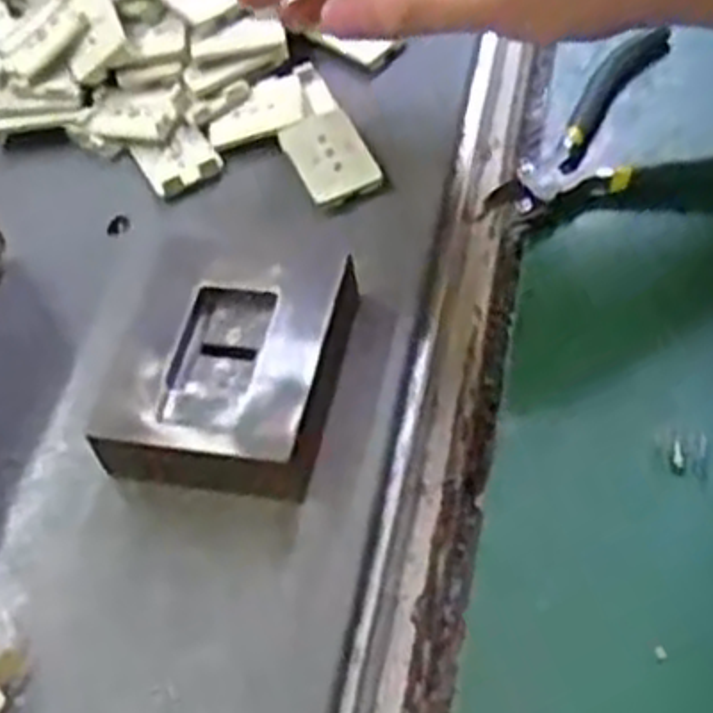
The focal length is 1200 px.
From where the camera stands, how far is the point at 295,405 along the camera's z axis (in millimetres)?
363

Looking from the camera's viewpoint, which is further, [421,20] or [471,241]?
[471,241]

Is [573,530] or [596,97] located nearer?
[573,530]

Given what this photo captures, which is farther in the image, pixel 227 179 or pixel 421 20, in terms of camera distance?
pixel 227 179

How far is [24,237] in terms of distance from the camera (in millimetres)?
451

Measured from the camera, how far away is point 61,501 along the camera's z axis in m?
0.384

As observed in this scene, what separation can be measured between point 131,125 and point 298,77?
6.8 centimetres

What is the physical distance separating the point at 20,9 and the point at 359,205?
0.190m

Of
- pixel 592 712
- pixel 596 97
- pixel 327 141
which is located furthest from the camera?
pixel 596 97

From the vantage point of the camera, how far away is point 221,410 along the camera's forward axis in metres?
0.370

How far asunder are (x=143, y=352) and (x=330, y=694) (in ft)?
0.389

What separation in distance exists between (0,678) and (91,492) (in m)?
0.062

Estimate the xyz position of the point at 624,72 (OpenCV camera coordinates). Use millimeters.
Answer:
(115, -121, 504)

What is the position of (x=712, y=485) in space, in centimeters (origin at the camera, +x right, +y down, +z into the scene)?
(11.6, 4.1, 39.6)

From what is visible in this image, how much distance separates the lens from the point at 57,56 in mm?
470

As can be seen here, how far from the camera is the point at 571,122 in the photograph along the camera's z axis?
488 millimetres

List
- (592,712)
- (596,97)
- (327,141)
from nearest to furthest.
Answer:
(592,712) < (327,141) < (596,97)

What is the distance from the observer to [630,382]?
1.382 ft

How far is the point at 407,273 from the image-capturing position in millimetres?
422

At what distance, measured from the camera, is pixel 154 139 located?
46.1 centimetres

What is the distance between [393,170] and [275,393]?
4.64 inches

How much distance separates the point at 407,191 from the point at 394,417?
9.6 centimetres

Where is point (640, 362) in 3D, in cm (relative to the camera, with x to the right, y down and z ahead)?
(10.0, 0.2, 42.6)
